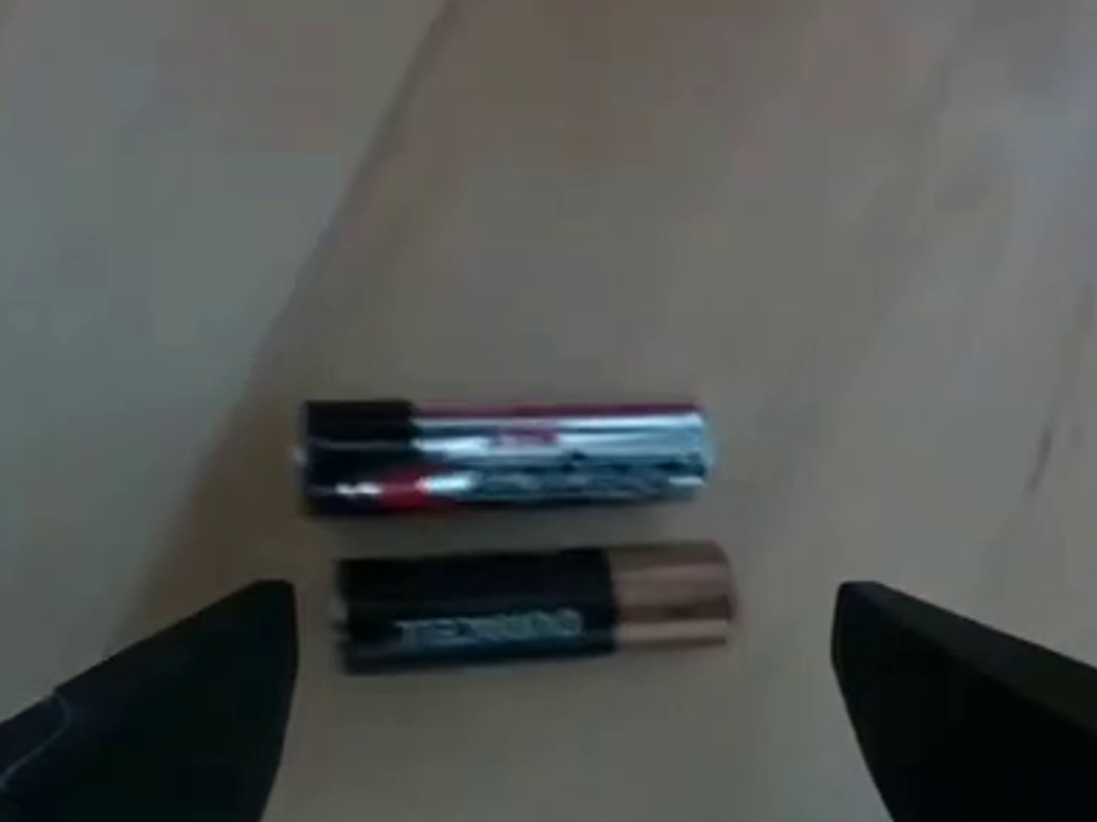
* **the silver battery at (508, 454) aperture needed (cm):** 1.2
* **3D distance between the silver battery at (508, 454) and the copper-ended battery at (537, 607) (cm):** 1.8
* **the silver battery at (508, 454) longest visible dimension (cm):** 5.0
